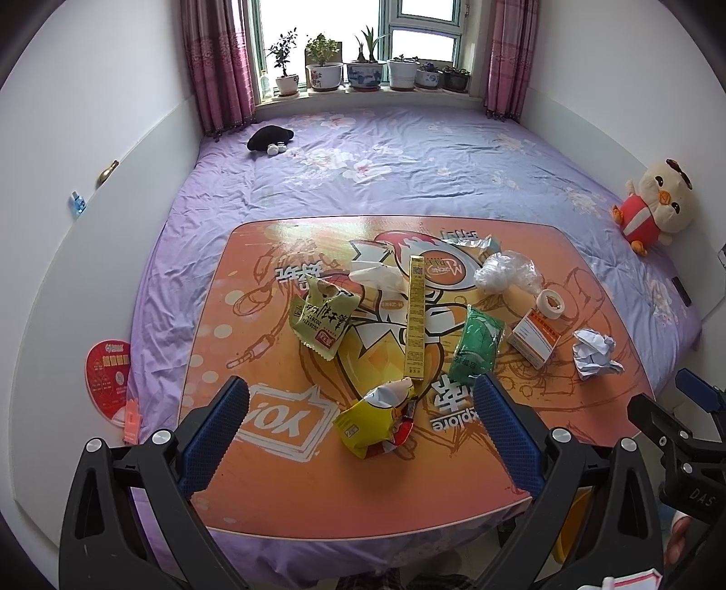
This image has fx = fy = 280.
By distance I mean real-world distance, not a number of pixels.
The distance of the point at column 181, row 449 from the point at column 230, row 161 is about one hundred thirty-one centimetres.
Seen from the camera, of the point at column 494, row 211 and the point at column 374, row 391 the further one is the point at column 494, row 211.
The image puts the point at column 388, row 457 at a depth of nineteen centimetres.
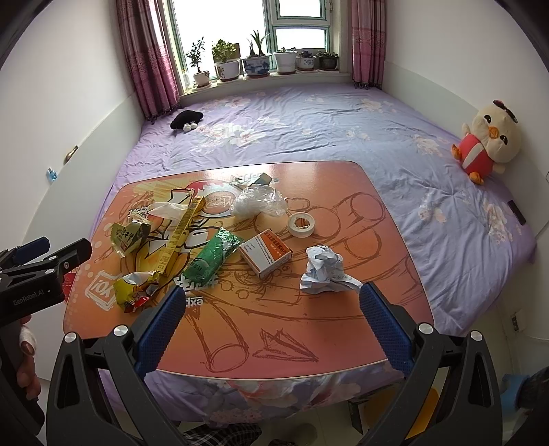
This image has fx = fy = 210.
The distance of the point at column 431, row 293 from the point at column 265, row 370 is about fifty centimetres.
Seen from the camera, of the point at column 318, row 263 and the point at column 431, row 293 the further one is the point at column 431, row 293.
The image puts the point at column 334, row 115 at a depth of one hundred seventeen centimetres.
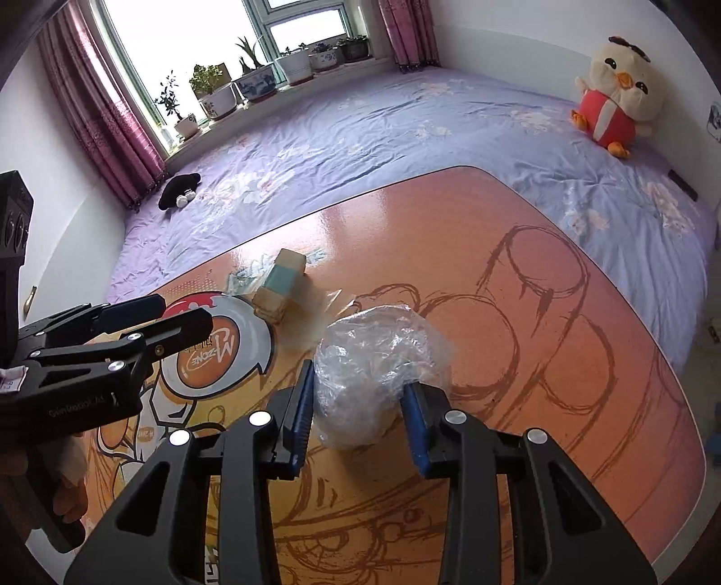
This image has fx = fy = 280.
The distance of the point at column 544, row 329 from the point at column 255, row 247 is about twenty-four centimetres.
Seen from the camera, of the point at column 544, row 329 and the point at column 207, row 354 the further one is the point at column 207, row 354.
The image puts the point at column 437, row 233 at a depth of twenty centimetres.
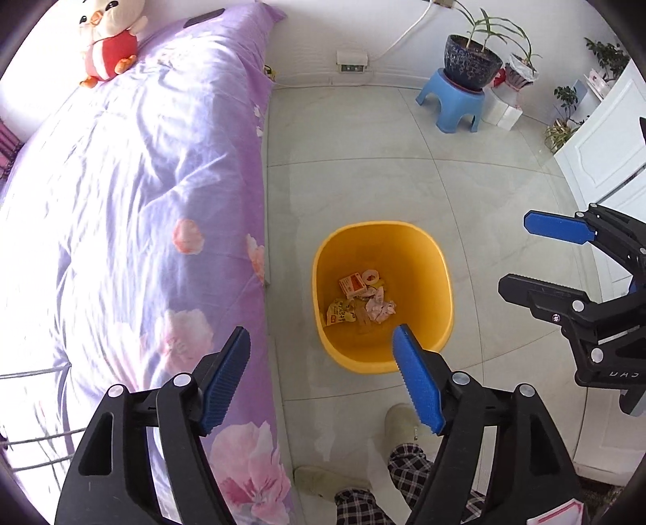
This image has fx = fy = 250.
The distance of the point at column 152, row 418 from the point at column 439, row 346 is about thirty-five centimetres.
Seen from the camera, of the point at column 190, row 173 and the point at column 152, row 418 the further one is the point at column 190, row 173.
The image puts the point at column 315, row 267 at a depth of thirty-five centimetres.
